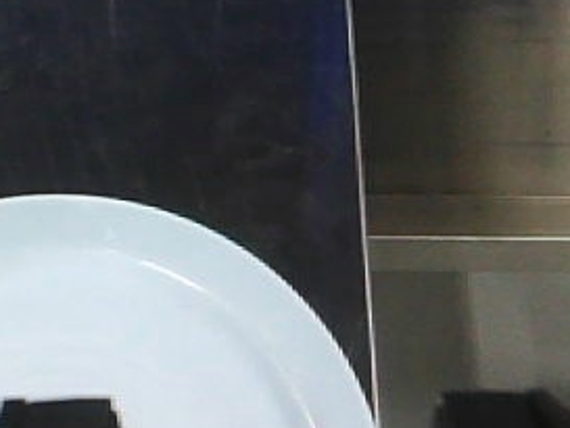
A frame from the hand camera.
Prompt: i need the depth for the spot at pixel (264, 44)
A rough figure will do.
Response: Around 0.37 m

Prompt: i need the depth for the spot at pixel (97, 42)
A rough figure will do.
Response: Around 0.37 m

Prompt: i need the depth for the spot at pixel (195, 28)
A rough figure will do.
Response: Around 0.37 m

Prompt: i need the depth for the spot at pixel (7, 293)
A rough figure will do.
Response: Around 0.31 m

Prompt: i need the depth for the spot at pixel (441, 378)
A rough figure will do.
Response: Around 1.21 m

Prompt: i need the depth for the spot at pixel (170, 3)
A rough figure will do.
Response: Around 0.38 m

